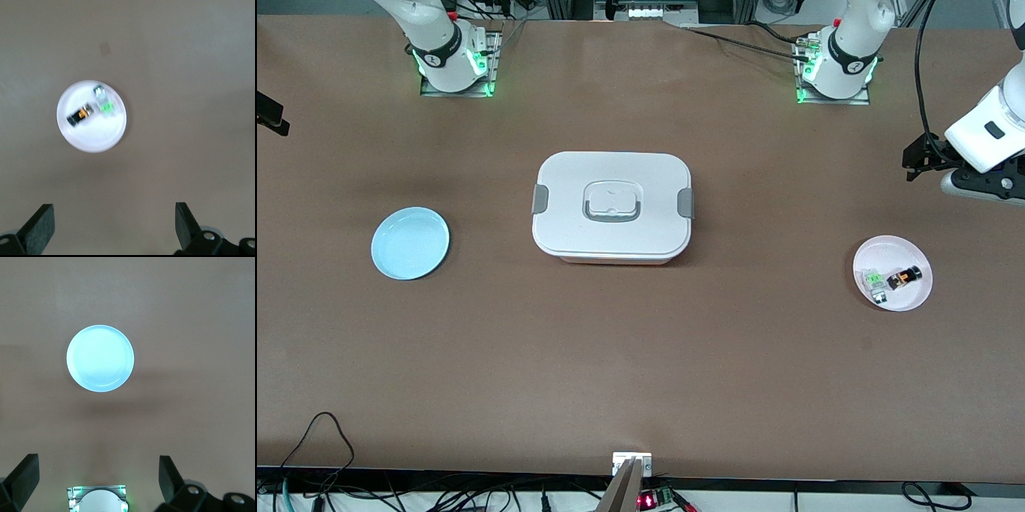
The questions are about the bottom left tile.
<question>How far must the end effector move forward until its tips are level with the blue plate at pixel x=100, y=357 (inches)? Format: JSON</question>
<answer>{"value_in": 16.8}</answer>
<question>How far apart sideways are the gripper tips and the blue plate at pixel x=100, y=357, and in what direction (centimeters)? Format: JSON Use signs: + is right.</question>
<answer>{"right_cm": -2.4}</answer>
